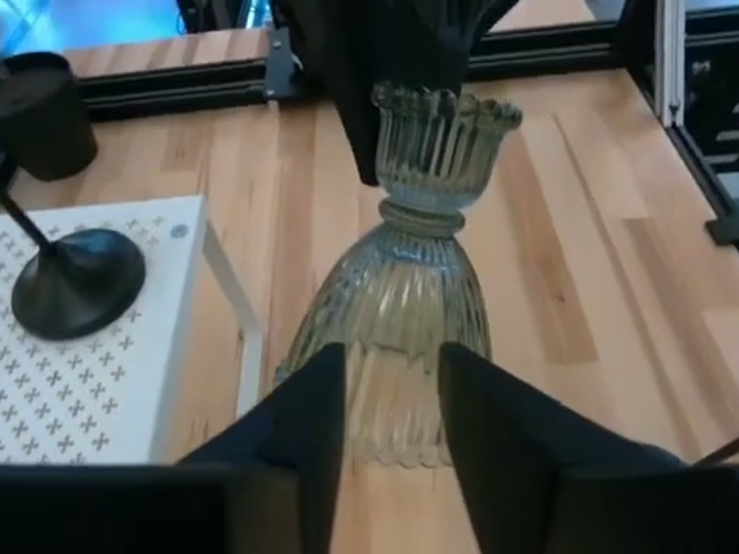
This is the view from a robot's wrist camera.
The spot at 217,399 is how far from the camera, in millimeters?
388mm
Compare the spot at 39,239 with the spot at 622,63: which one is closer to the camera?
the spot at 39,239
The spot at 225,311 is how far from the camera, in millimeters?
440mm
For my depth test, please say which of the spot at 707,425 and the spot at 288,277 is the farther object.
the spot at 288,277
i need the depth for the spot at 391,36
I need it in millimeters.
126mm
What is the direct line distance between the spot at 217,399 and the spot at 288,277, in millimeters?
126mm
